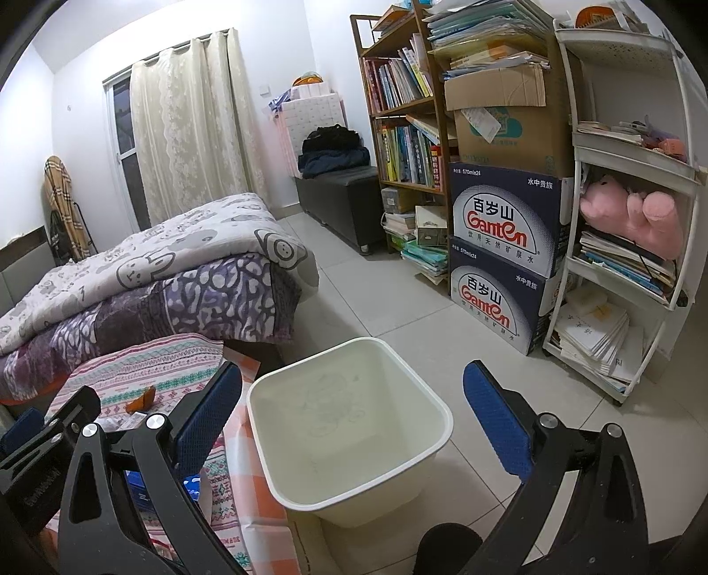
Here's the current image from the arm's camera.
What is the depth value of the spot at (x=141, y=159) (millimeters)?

1751mm

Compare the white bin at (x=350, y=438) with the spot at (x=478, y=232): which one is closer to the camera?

The white bin at (x=350, y=438)

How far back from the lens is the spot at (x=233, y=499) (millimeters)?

210mm

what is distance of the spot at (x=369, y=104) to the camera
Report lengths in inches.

39.1in

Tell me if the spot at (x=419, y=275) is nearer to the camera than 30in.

No

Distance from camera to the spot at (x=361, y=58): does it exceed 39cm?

Yes

